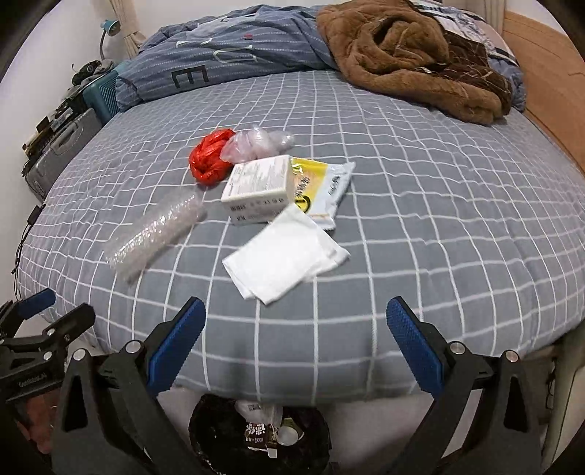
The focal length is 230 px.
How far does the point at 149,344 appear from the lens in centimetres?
6.6

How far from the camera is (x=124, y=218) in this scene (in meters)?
0.270

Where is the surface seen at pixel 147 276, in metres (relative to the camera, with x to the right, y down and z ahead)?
(-0.168, 0.043, 0.209)

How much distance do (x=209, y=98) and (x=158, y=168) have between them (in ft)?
1.275

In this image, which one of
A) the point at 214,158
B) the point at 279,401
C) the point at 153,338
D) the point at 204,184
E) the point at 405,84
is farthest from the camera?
the point at 405,84

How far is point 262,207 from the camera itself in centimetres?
22.6

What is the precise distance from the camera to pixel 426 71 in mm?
401

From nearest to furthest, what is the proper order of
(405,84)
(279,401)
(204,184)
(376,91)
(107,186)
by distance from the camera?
(279,401)
(204,184)
(107,186)
(405,84)
(376,91)

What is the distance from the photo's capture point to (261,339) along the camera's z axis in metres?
0.173

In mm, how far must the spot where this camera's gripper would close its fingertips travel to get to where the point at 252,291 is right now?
73

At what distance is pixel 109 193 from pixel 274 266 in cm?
38.6

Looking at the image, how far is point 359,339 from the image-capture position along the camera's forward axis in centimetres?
16.8

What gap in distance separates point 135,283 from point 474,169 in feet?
1.720

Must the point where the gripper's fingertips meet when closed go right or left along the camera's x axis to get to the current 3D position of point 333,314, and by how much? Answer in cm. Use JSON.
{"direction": "right", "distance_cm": 2.9}

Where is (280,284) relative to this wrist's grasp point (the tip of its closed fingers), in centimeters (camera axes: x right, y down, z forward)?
(-1.6, 0.3, 6.1)

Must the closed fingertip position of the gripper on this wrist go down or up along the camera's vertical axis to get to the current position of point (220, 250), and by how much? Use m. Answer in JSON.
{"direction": "up", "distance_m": 0.024}

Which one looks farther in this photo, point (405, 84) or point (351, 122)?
point (405, 84)

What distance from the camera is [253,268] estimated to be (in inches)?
7.91

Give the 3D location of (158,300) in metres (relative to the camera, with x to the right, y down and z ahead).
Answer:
(-0.143, 0.064, 0.193)

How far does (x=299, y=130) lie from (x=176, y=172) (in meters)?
0.221

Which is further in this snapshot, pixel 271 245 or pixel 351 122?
pixel 351 122

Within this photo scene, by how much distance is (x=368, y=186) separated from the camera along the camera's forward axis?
269mm

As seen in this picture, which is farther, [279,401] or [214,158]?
[214,158]

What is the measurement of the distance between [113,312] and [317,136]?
390mm

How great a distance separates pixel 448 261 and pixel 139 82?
1.160m

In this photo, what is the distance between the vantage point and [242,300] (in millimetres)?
189

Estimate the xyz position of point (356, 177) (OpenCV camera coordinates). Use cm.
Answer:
(7.6, -7.9, 27.9)
